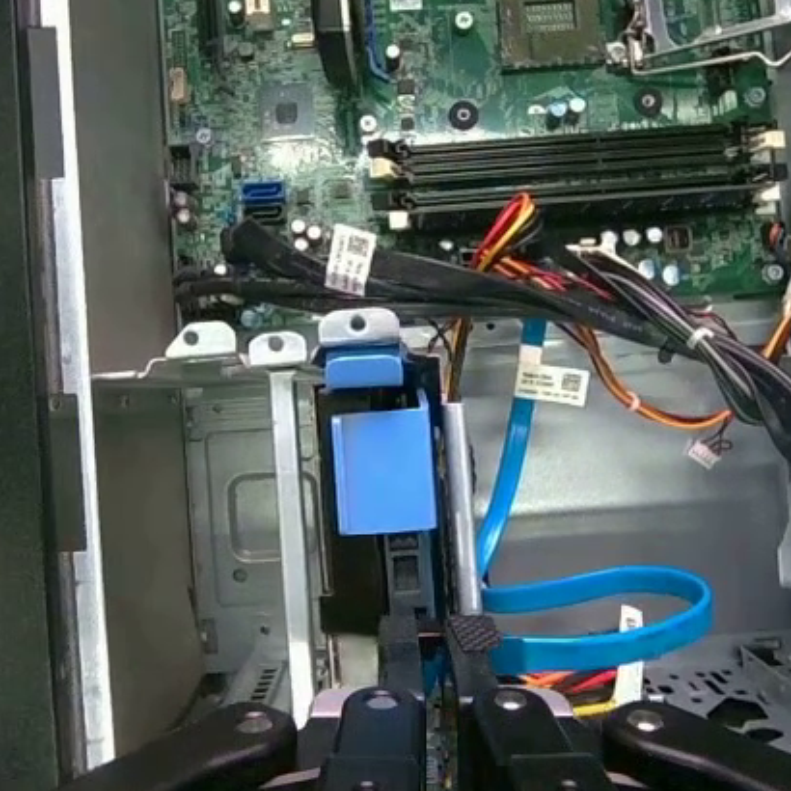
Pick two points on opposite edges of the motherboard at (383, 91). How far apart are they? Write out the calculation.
Real size ≈ 24.3 cm
Edge pixels: (166, 91), (770, 91)
Size in pixels = 770 - 166 = 604 px
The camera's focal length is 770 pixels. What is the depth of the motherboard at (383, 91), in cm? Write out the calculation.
Depth = focal length × real size / size in pixels = 770 × 24.3 / 604 = 31.0 cm
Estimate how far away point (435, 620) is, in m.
0.168
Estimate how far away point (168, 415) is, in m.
0.298
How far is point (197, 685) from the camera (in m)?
0.295
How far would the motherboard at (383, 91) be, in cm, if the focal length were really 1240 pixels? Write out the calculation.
Depth = focal length × real size / size in pixels = 1240 × 24.3 / 604 = 49.9 cm
